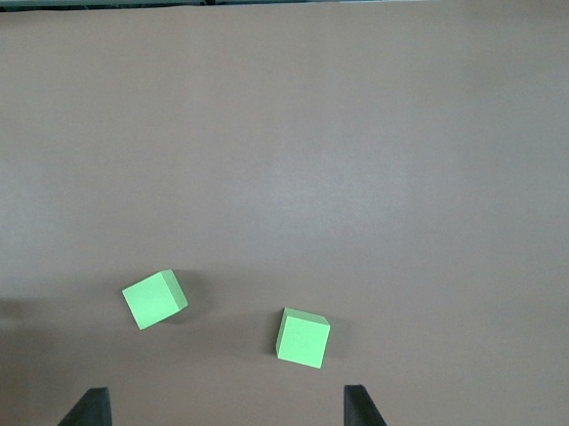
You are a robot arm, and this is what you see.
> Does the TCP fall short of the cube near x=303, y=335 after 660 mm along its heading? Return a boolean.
False
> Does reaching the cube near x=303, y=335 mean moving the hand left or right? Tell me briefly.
Measured against the claw, the cube near x=303, y=335 lies right.
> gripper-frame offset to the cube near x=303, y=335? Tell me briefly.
Shift 80 mm right, 101 mm down and 360 mm forward.
